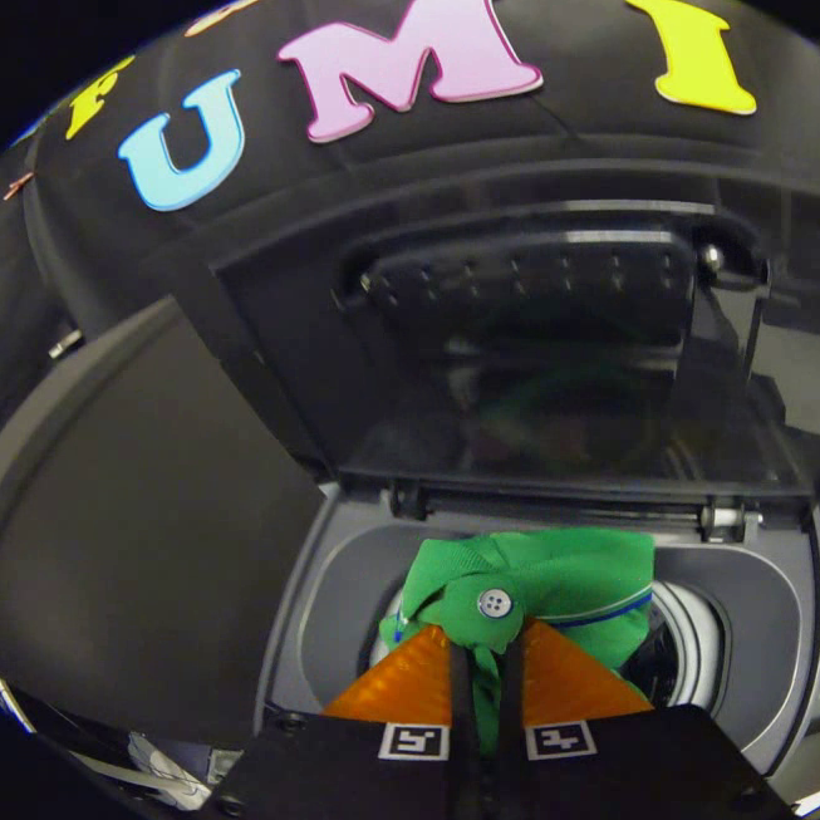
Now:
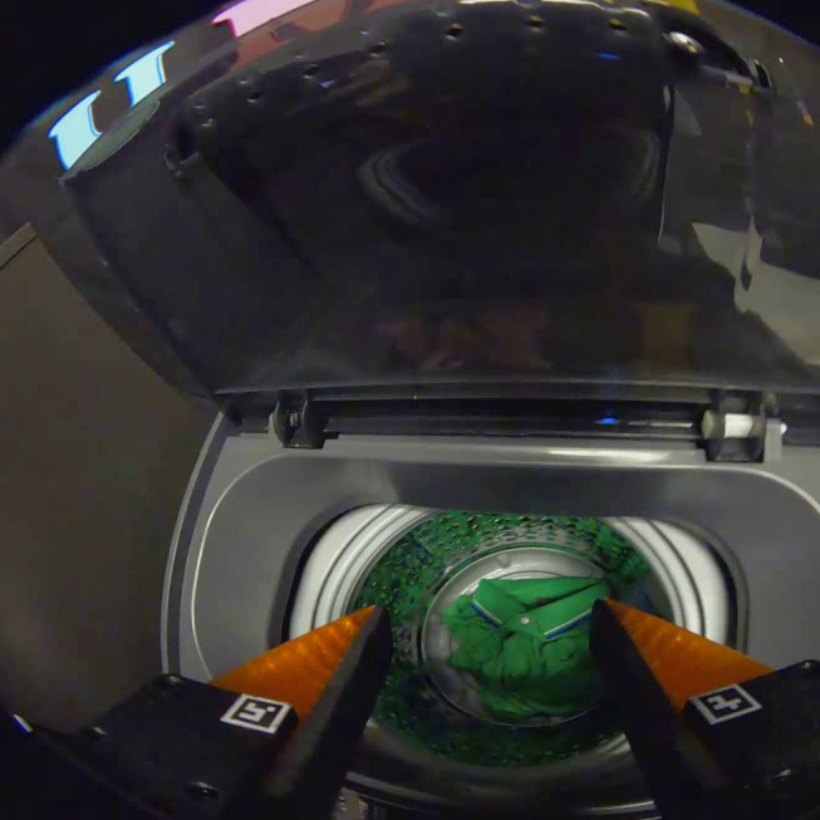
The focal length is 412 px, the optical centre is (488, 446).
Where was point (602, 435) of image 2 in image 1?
[629, 522]
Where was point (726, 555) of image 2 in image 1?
[720, 610]
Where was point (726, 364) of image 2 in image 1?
[721, 475]
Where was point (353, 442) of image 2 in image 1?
[446, 518]
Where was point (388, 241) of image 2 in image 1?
[496, 385]
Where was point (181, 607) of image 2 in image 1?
[286, 635]
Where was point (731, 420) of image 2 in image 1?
[720, 513]
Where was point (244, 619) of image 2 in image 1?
[340, 651]
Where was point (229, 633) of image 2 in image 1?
[325, 658]
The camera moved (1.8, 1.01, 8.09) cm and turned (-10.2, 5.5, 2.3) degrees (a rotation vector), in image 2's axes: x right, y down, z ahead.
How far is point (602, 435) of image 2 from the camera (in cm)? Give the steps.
Match in image 1: (629, 522)
Lens distortion: too large to triangulate
Estimated depth ≈ 19.4 cm
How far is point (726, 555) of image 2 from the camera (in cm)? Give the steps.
Match in image 1: (720, 610)
Lens distortion: too large to triangulate
Estimated depth ≈ 20.0 cm
